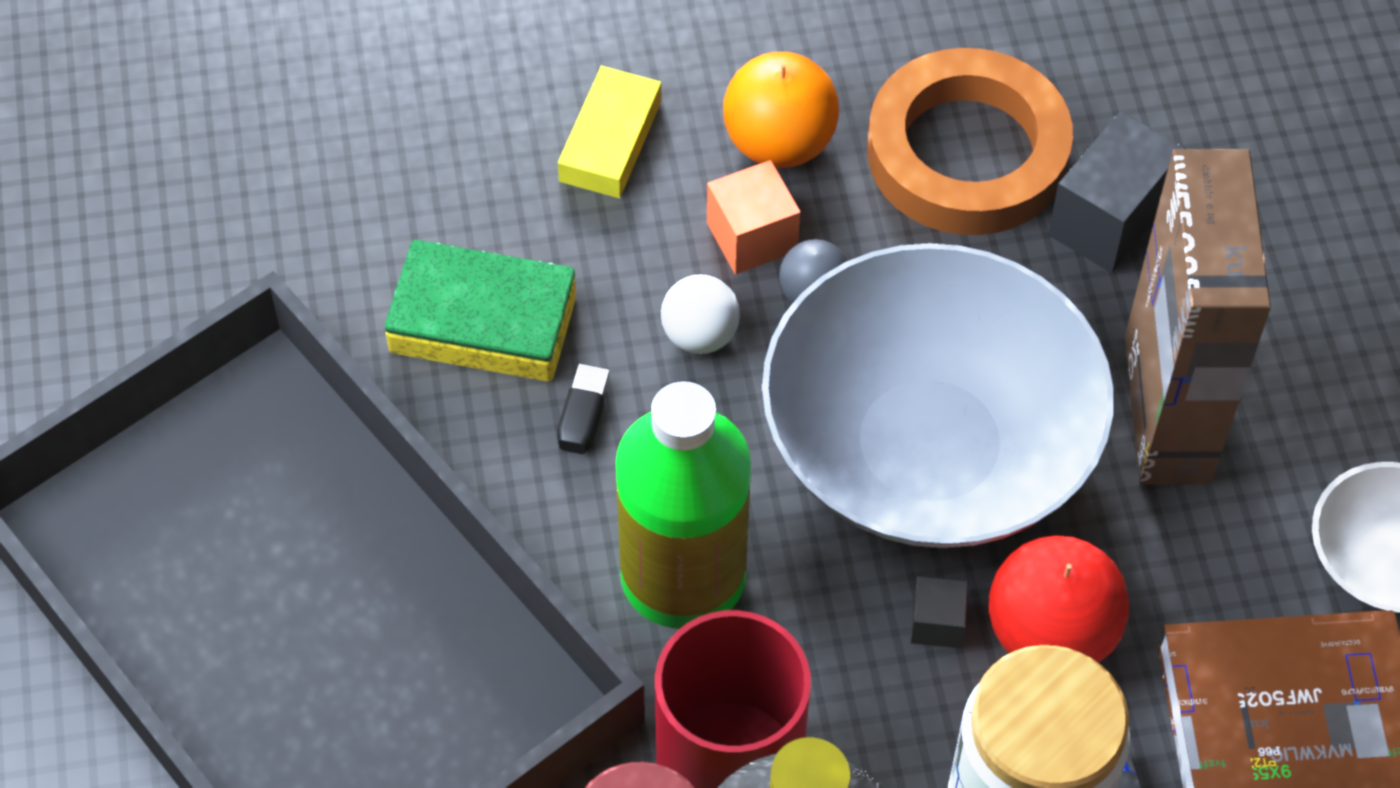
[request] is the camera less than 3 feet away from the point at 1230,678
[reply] No
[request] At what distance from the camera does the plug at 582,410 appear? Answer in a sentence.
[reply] I'd estimate 4.8 feet.
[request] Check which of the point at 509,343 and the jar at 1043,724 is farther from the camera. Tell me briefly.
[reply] the point at 509,343
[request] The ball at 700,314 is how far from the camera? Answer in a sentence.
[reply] The depth is 4.8 feet.
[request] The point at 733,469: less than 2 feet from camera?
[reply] No
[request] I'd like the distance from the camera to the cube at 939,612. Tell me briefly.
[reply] 4.5 feet.
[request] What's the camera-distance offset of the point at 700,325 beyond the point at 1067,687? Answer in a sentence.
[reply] It's 0.8 feet deeper.
